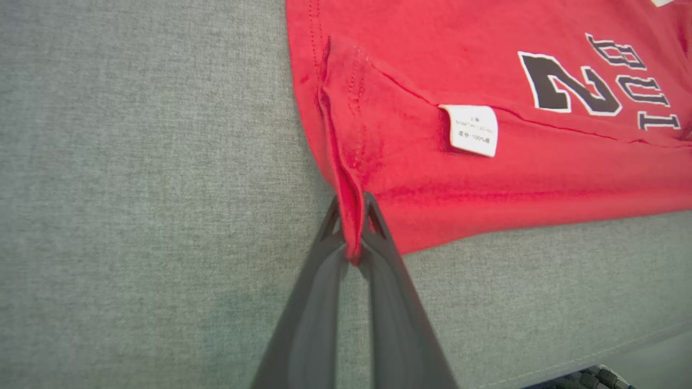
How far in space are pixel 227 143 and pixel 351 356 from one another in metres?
0.107

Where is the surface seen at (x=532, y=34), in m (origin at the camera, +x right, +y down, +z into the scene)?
(0.131, -0.106, 0.178)

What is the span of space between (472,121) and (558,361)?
138mm

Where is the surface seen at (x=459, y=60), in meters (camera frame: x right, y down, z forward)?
(0.068, -0.075, 0.156)

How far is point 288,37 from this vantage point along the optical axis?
130 mm

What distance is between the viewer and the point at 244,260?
108 millimetres

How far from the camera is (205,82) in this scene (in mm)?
117

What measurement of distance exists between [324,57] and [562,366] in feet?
0.678

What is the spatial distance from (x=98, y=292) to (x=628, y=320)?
27.8 cm

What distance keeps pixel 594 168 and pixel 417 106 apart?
0.118m

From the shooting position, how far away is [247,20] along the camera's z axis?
0.129m

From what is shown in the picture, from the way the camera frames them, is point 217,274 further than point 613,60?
No

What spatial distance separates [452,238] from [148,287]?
0.438 feet

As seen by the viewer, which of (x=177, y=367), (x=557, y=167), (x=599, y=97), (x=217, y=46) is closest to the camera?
(x=177, y=367)

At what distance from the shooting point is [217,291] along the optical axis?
104 millimetres

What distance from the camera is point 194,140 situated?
0.111 m

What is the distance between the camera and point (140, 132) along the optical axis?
4.21 inches

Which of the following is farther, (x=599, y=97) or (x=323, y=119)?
(x=599, y=97)

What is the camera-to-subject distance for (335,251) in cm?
7.5

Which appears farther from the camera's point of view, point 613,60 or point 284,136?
point 613,60

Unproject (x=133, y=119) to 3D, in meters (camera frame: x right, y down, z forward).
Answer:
(-0.088, -0.028, 0.107)

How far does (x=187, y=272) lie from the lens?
102 millimetres

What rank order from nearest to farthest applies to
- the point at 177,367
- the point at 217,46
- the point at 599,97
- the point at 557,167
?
the point at 177,367 < the point at 217,46 < the point at 557,167 < the point at 599,97
